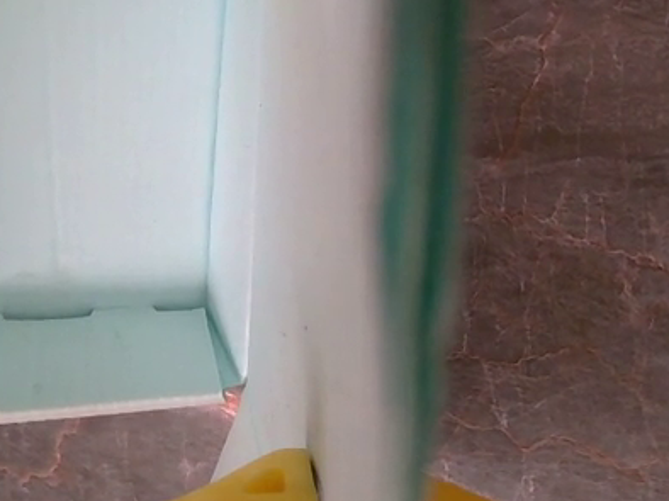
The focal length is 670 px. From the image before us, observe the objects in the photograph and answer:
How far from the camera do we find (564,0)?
174 mm

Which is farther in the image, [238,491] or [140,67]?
[140,67]

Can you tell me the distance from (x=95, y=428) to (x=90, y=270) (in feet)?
0.274

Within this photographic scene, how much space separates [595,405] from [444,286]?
0.169ft

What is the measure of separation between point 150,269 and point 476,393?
0.336ft

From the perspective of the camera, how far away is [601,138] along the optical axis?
0.567ft

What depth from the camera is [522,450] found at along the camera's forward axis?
187 mm

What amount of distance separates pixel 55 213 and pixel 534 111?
0.446 feet

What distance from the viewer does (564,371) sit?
0.594 feet

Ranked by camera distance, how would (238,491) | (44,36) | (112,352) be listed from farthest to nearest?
(112,352)
(44,36)
(238,491)

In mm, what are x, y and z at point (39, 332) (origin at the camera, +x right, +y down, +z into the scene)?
(-85, 23, 192)

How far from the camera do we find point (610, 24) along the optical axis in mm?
170

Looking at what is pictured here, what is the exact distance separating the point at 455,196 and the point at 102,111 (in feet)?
0.331

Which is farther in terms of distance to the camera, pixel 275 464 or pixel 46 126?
pixel 46 126

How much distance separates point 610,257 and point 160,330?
12.9 centimetres

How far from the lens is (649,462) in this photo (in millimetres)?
174

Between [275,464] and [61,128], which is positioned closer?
[275,464]

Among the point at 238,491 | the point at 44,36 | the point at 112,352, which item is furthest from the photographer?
the point at 112,352

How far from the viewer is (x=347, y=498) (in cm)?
7.6

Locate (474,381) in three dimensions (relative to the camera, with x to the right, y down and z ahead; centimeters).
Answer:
(4.0, 3.7, 19.1)

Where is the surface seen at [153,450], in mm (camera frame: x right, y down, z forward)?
(-65, 72, 239)

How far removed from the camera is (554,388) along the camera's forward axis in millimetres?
182

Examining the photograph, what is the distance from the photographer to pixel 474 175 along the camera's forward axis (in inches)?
7.35
